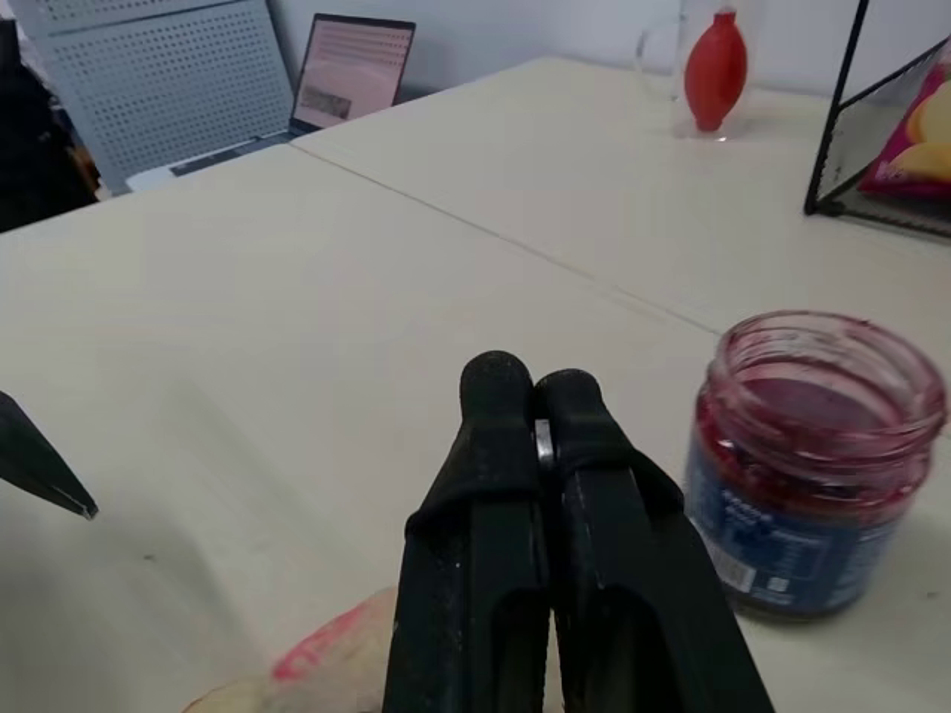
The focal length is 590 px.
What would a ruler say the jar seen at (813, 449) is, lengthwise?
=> about 88 mm
